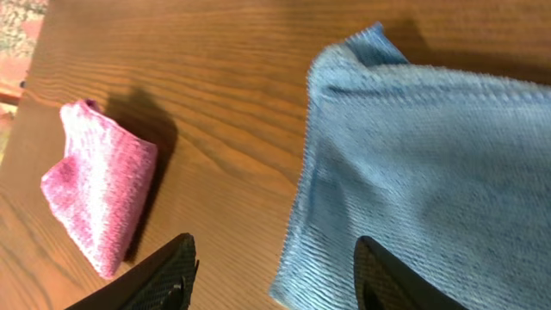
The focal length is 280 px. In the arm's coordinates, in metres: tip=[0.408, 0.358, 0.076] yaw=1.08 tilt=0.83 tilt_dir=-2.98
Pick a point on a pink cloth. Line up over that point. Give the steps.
Pink cloth: pixel (96, 183)
Going straight down, the gripper lands at: (321, 244)
Offset right in the picture ≈ -0.236 m
Offset up in the picture ≈ 0.040 m
Picture right, in the arm's axes = (cos(yaw), sin(yaw)) = (cos(1.08), sin(1.08)) = (0.471, 0.882)
Picture up, in the arm's axes = (-sin(yaw), cos(yaw)) = (-0.882, 0.471)
Move = offset right × picture right + offset up × picture up = -0.236 × (0.471, 0.882) + 0.040 × (-0.882, 0.471) = (-0.146, -0.189) m
New position = tip + move = (0.408, 0.358) + (-0.146, -0.189) = (0.262, 0.169) m
Distance to move = √((-0.146)² + (-0.189)²) = 0.239 m
Lined up already (within 0.02 m)? 0.239 ≥ 0.02, so no
